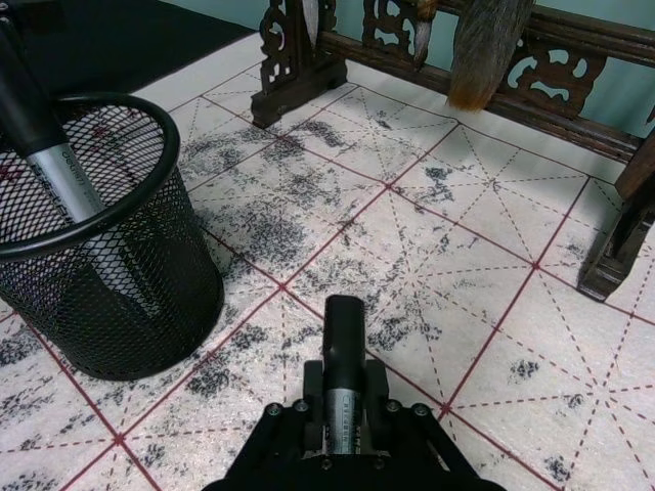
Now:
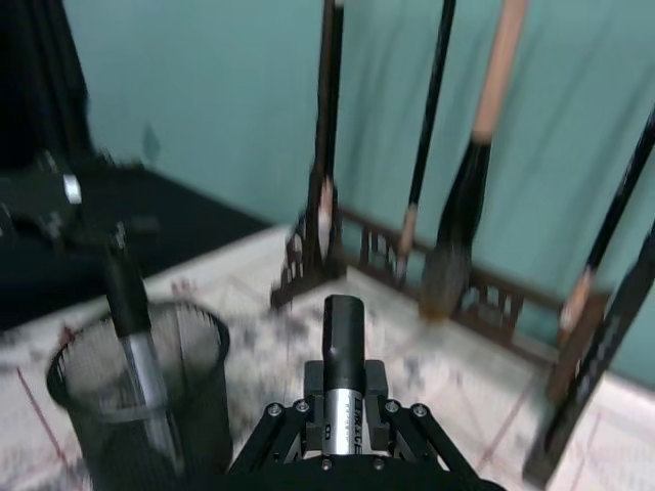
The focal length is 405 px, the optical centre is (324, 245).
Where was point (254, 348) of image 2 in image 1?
[237, 172]
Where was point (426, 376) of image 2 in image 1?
[454, 185]
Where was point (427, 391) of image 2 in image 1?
[455, 201]
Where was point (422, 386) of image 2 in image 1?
[449, 196]
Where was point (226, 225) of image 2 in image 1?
[191, 39]
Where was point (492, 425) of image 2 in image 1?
[540, 232]
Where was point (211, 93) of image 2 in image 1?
out of view
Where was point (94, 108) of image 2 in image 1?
out of view
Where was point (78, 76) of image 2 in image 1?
out of view
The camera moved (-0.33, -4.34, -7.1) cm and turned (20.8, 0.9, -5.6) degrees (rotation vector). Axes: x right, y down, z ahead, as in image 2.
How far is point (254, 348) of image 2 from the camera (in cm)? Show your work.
Match in image 1: (237, 172)
Lens distortion: small
Corrected for the turn = (237, 172) rotated by (-20.8, -0.9, 5.6) degrees = (231, 312)
Disparity in y = 312 − 348 = -36 px
Pixels from centre = 312 − 245 = 67 px
Depth = (focal length × move down − pixels from centre × move ahead) / disparity = (405 × (-4.34) − 67 × (-7.1)) / (-36) = (-1757.7 − (-475.7)) / (-36) = -1282 / (-36) = 35.6 cm
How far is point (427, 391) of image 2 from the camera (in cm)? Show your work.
Match in image 1: (455, 201)
Lens distortion: small
Corrected for the turn = (455, 201) rotated by (-20.8, -0.9, 5.6) degrees = (449, 363)
Disparity in y = 363 − 391 = -28 px
Pixels from centre = 363 − 245 = 118 px
Depth = (focal length × move down − pixels from centre × move ahead) / disparity = (405 × (-4.34) − 118 × (-7.1)) / (-28) = (-1757.7 − (-837.8)) / (-28) = -919.9 / (-28) = 32.9 cm
